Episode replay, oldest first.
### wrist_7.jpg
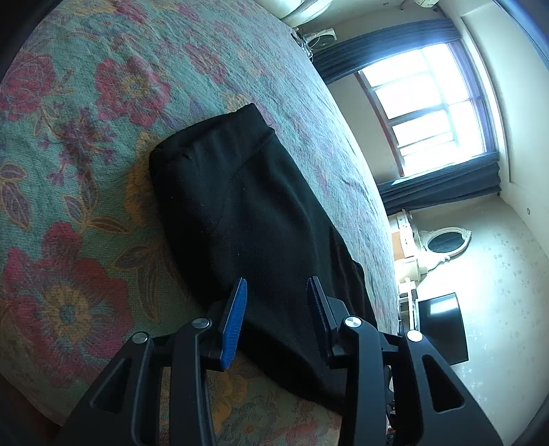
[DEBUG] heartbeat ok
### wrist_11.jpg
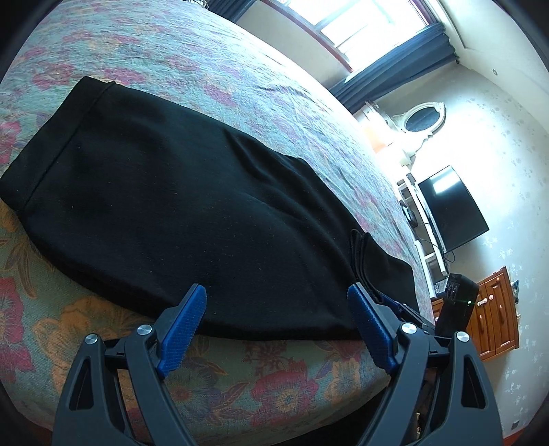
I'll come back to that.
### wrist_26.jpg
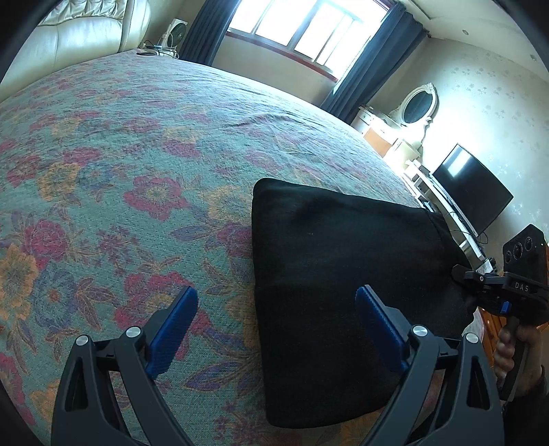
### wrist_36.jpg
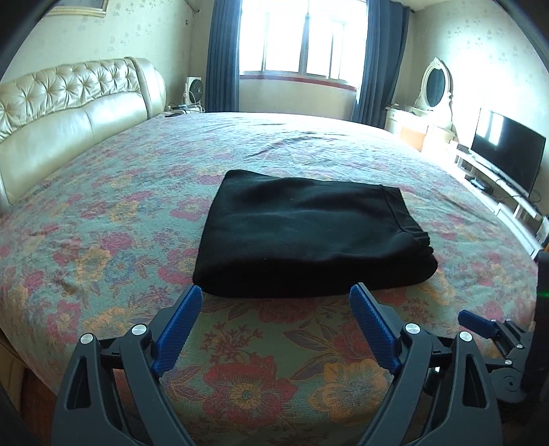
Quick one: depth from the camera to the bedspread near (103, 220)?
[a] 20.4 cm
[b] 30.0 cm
b
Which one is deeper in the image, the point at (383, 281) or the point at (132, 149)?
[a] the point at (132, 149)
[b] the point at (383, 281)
a
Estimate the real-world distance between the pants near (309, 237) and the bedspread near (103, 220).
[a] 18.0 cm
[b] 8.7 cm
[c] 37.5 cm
c
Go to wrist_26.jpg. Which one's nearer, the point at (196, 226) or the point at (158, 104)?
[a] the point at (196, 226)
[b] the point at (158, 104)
a
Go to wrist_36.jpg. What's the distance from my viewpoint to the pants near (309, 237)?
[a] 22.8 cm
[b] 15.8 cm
a
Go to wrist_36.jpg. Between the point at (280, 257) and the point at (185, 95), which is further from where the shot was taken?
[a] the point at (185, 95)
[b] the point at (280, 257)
a
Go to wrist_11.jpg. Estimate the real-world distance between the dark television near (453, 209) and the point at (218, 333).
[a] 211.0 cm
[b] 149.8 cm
a
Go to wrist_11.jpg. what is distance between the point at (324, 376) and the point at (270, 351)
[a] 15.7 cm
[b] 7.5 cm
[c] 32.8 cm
b
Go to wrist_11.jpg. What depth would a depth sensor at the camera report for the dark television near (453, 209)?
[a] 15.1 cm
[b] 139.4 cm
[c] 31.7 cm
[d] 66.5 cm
b
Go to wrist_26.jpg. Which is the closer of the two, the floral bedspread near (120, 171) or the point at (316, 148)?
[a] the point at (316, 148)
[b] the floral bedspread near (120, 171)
b
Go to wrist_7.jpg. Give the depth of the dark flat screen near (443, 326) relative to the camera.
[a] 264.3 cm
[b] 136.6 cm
b
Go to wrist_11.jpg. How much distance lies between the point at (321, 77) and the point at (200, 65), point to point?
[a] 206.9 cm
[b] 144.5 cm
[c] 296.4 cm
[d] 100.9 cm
c
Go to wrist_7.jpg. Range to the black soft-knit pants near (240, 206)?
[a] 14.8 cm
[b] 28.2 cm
a
